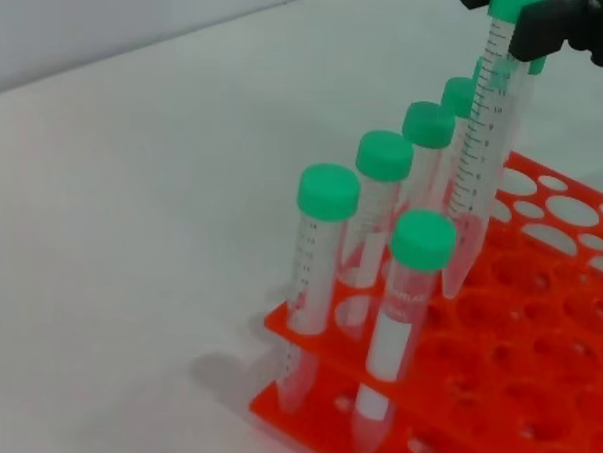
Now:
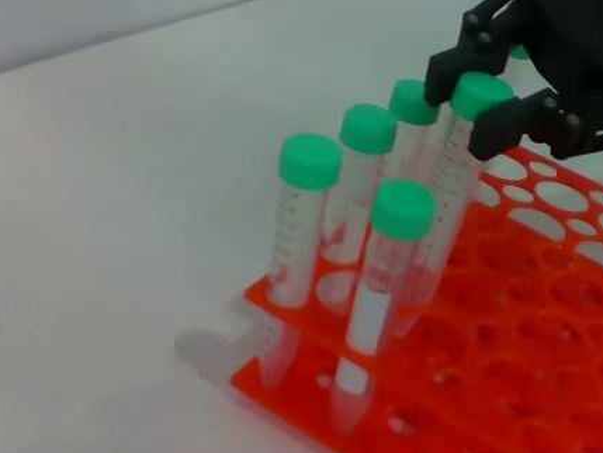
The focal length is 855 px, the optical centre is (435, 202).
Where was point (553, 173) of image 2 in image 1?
[563, 187]
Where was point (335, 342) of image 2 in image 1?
[355, 369]
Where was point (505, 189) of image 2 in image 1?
[516, 205]
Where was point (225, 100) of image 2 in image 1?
[235, 116]
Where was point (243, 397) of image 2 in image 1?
[262, 422]
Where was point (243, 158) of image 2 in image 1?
[255, 175]
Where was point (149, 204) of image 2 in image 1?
[163, 225]
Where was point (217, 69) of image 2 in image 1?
[226, 84]
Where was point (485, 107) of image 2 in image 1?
moved
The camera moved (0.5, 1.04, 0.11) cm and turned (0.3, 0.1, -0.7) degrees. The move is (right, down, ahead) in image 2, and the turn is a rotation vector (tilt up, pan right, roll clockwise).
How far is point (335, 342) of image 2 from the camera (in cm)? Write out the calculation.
Match in image 1: (355, 369)
Lens distortion: small
With the camera's turn undone = (355, 369) rotated by (-0.3, -0.1, 0.7) degrees = (351, 373)
Disparity in y = 373 − 342 = 31 px
Pixels from centre = 373 − 202 = 171 px
Depth = (focal length × move down − pixels from centre × move ahead) / disparity = (855 × 1.04 − 171 × 0.11) / 31 = (889.2 − 18.81) / 31 = 870.39 / 31 = 28.1 cm
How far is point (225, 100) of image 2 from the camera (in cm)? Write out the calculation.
Match in image 1: (235, 116)
Lens distortion: small
With the camera's turn undone = (235, 116) rotated by (-0.3, -0.1, 0.7) degrees = (235, 118)
Disparity in y = 118 − 100 = 18 px
Pixels from centre = 118 − 202 = -84 px
Depth = (focal length × move down − pixels from centre × move ahead) / disparity = (855 × 1.04 − (-84) × 0.11) / 18 = (889.2 − (-9.24)) / 18 = 898.44 / 18 = 49.9 cm
